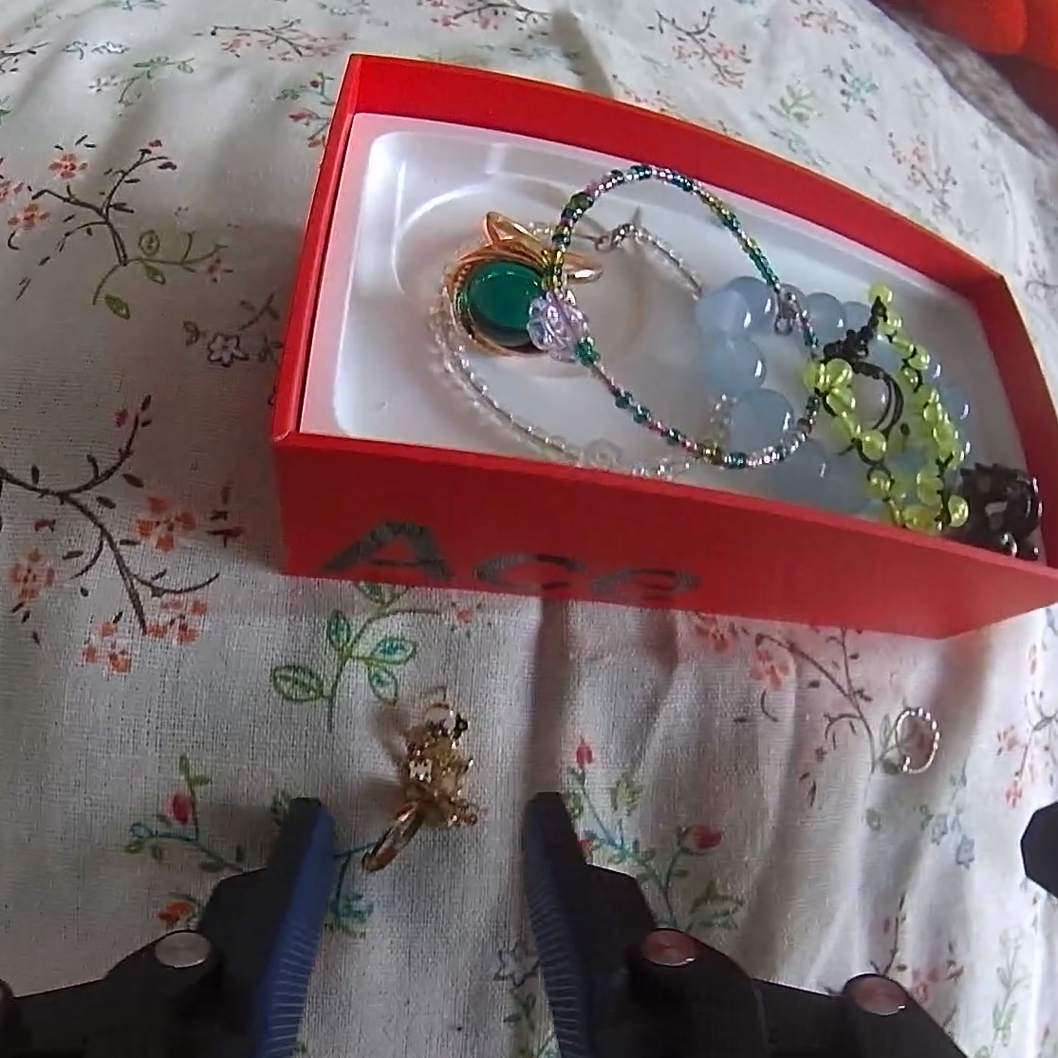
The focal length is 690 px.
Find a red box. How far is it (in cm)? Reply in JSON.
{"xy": [366, 510], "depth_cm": 9.9}
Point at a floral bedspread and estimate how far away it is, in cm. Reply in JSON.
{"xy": [3, 681], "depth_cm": 11.1}
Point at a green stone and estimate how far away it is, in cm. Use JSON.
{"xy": [498, 296], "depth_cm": 10.5}
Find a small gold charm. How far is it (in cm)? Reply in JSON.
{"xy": [435, 767], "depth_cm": 12.9}
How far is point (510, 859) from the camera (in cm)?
12.8
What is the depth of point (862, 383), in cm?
11.5
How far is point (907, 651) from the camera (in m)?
0.15
